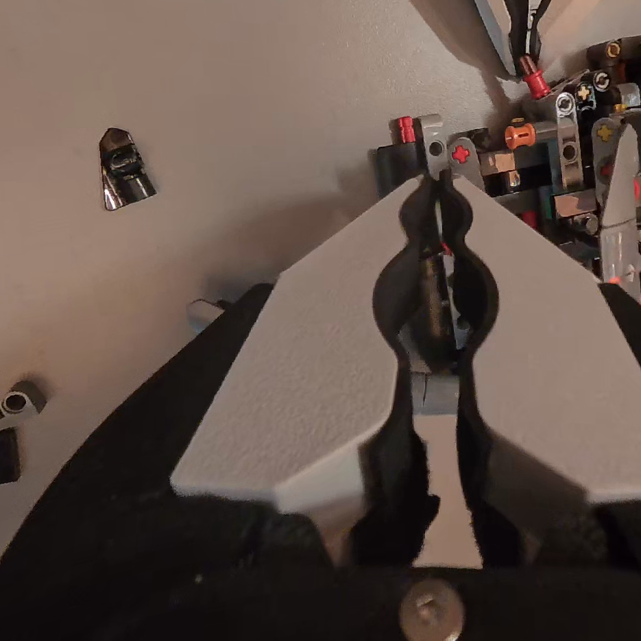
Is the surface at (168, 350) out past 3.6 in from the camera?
Yes.

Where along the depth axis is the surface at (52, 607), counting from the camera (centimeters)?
Around 6.5 cm.

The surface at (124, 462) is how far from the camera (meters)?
It's about 0.076 m away.

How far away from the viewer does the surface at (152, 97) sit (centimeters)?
17.3 cm from the camera.

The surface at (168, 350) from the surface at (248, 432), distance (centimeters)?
About 12.8 cm.

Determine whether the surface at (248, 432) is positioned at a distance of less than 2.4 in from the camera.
No.

